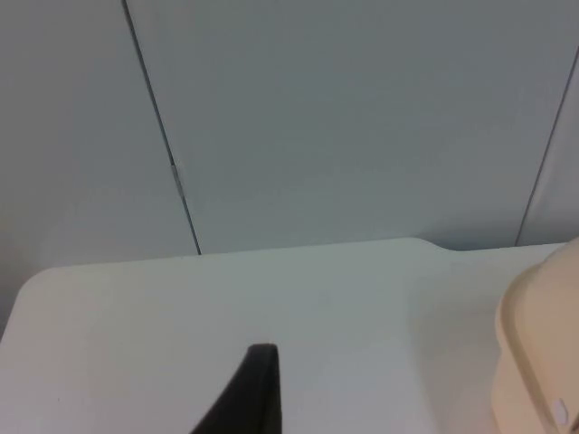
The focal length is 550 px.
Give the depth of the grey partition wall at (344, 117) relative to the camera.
55.3cm

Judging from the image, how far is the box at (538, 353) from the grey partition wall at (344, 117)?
28.0cm

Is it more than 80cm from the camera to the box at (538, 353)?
no

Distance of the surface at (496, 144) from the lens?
59.0cm

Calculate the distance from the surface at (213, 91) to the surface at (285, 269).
24.1cm

